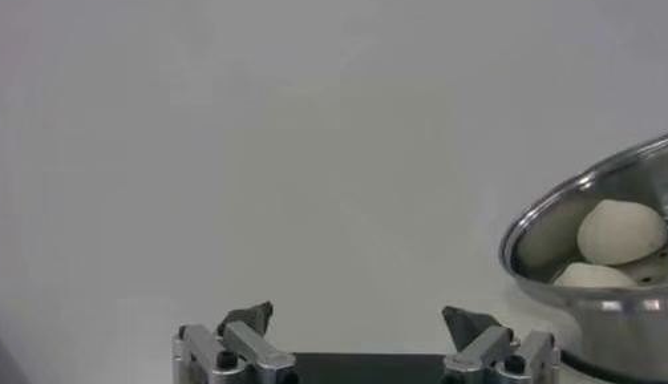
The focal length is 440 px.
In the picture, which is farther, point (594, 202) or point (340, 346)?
point (340, 346)

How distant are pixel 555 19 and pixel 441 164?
26.2cm

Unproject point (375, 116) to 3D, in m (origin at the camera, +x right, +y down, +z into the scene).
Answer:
(0.060, -0.109, 0.637)

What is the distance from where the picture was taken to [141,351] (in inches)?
25.89

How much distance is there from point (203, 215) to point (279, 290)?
0.515 feet

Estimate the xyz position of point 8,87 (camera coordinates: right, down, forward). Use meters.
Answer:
(-0.461, -0.148, 0.627)

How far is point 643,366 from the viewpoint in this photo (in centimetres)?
26.2

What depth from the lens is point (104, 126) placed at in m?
0.632

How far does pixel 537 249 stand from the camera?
1.417 feet

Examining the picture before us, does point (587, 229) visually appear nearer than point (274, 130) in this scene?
Yes

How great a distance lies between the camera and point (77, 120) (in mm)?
631

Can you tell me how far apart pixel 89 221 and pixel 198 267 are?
0.172 metres

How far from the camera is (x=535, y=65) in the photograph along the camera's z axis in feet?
2.074

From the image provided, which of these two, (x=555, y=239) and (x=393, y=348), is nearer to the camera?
(x=555, y=239)

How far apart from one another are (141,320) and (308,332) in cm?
25.3

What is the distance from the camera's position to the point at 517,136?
2.105 feet

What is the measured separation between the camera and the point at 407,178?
2.117ft

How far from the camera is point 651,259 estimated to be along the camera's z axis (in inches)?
15.45

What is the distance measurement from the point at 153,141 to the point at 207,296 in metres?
0.241

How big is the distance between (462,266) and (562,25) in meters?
0.377

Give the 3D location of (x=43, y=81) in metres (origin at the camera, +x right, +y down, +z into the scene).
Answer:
(-0.412, -0.156, 0.626)
